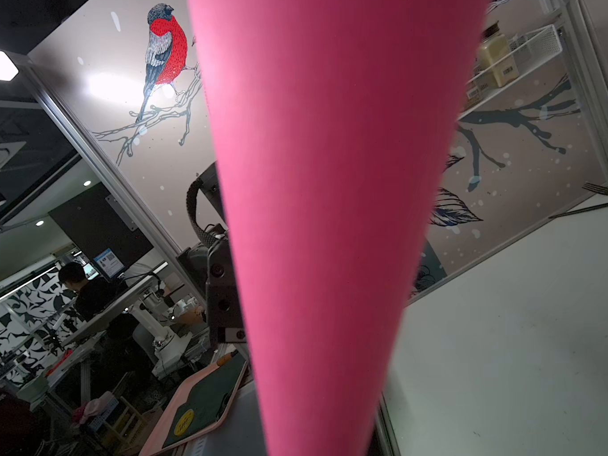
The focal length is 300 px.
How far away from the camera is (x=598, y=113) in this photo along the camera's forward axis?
0.678 meters

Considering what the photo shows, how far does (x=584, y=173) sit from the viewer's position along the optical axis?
740 mm

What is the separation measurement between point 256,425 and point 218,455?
0.110m

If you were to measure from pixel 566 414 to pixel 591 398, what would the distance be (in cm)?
3.6

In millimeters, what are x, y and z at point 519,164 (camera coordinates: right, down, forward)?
(530, -146, 737)

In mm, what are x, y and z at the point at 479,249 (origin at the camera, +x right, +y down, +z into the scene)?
(464, 51, 798)

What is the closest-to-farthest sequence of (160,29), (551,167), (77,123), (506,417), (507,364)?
(506,417)
(507,364)
(160,29)
(77,123)
(551,167)

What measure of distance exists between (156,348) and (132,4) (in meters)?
1.215

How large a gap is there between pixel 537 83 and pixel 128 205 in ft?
3.298

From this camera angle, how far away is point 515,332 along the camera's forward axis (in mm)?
534

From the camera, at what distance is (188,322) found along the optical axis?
1339 millimetres

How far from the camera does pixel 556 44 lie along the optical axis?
0.552 metres

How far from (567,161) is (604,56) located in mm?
215

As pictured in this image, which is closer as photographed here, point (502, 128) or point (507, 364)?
point (507, 364)

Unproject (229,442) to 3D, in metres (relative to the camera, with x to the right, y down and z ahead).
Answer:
(-0.177, 0.473, 0.731)

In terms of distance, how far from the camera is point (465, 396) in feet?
1.640

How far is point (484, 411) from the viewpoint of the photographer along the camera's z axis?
46.7cm

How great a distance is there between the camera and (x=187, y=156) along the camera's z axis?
0.721 metres

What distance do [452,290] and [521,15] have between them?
1.909 feet

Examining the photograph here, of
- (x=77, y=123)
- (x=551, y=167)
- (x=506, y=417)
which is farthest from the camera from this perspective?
(x=551, y=167)

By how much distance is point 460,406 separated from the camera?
1.618 ft

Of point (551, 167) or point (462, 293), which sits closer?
point (462, 293)
